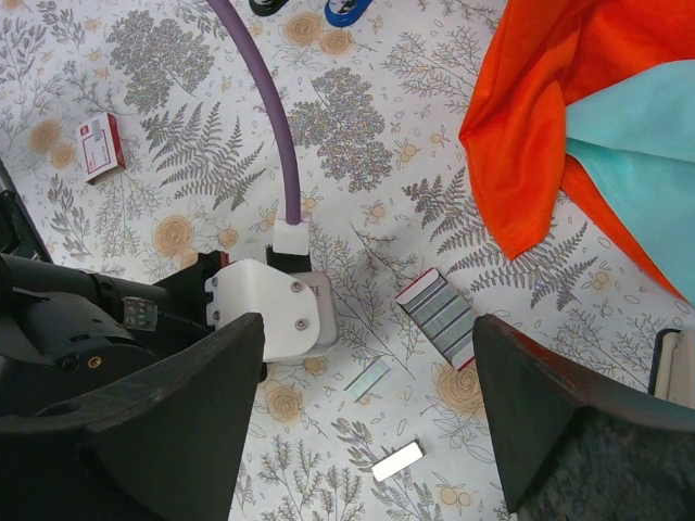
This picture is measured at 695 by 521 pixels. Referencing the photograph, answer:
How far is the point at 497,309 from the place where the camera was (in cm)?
34.4

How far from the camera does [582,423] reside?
0.072 meters

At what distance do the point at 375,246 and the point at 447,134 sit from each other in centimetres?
11.4

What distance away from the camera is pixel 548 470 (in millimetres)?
85

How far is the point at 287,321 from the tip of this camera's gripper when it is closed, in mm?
91

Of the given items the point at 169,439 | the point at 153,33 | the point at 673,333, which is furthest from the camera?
the point at 153,33

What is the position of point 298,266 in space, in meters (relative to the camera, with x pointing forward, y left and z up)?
(0.248, 0.026, -0.003)

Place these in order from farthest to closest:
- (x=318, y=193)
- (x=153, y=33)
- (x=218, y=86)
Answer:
(x=153, y=33)
(x=218, y=86)
(x=318, y=193)

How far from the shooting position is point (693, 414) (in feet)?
0.227

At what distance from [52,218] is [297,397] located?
1.049ft

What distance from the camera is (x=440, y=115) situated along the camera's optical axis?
40.0 centimetres

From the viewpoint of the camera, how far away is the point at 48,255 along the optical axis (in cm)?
48.4

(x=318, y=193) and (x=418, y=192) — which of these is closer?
(x=418, y=192)

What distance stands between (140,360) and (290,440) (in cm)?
21.7

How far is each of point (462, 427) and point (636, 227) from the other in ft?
0.622

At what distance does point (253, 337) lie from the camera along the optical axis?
0.455 feet

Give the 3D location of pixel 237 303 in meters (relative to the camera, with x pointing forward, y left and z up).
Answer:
(0.240, 0.055, -0.022)

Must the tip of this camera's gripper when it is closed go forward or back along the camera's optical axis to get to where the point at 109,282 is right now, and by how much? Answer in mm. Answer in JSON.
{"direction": "forward", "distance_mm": 96}

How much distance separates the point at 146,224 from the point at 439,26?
328 mm

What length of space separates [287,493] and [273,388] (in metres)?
0.078

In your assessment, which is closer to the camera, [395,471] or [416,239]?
[395,471]

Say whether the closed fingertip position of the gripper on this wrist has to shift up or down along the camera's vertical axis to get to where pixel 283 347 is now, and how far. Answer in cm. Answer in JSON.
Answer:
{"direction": "down", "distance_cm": 2.2}

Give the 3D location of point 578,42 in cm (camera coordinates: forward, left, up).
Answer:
(33.5, -16.9, 16.0)

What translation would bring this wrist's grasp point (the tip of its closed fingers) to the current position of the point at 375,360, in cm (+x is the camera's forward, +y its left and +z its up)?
(20.9, -1.5, -5.7)

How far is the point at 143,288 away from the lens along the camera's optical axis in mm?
263

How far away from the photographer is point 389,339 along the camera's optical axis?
360mm

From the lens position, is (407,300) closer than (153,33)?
Yes
